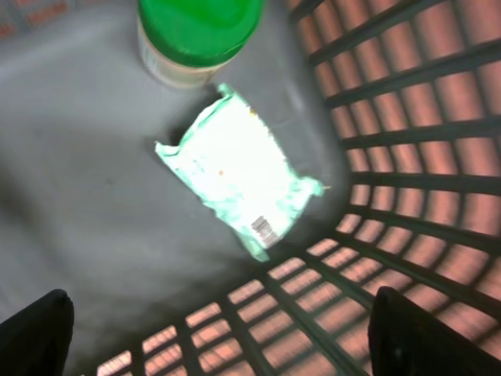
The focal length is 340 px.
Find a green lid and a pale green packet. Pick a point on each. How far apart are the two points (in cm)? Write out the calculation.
Green lid: pixel (198, 30), depth ≈ 17.5 cm
Pale green packet: pixel (228, 161), depth ≈ 24.6 cm
Gap in the image plane ≈ 6.5 cm
Depth gap = 24.6 - 17.5 = 7.1 cm
Straight-line distance = √(gap in the image plane² + depth gap²) = √(6.5² + 7.1²) = 9.6 cm
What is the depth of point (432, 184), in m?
0.210
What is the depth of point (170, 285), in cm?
27.1
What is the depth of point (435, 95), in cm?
18.6
